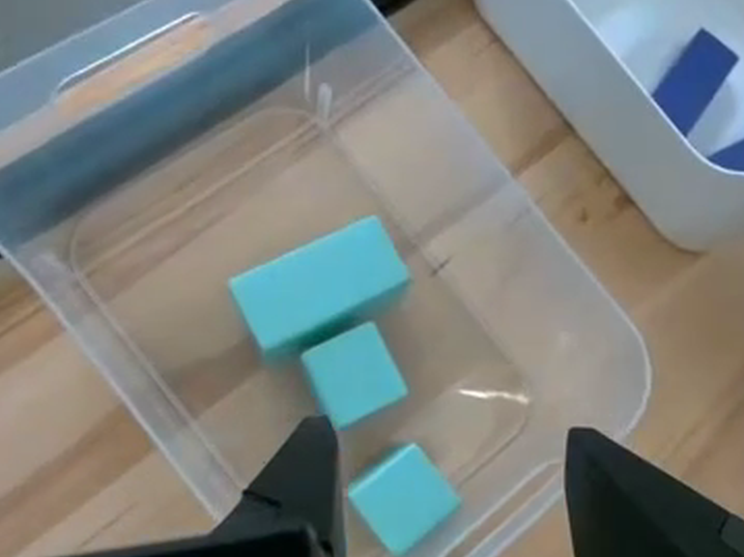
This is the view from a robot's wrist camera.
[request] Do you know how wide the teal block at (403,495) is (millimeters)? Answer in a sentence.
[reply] The teal block at (403,495) is approximately 30 millimetres in width.
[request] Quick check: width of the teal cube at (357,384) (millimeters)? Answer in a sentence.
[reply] To fit around the teal cube at (357,384), the fingers should spread 30 millimetres.
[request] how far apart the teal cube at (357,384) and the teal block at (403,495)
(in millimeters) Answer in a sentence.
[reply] In the real scene, the teal cube at (357,384) and the teal block at (403,495) are separated by 42 millimetres, point to point.
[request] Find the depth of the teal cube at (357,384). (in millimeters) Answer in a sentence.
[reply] Relative to the camera, the teal cube at (357,384) sits at a depth of 239 millimetres.
